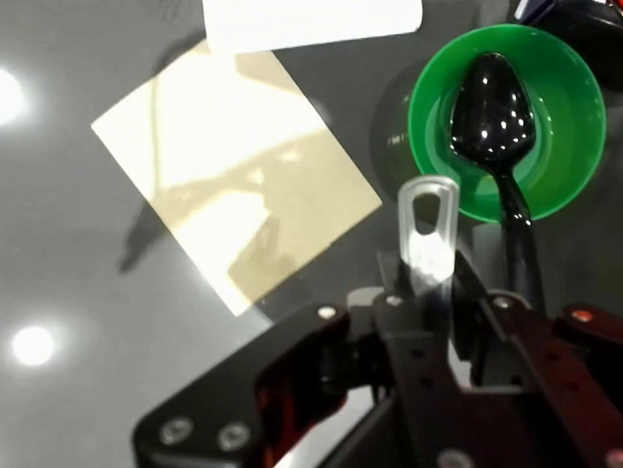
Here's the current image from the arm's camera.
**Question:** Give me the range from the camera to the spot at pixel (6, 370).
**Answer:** 35.7 cm

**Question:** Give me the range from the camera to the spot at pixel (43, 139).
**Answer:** 34.9 cm

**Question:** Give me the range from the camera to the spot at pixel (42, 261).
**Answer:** 35.2 cm

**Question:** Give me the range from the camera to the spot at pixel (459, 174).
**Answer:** 33.0 cm

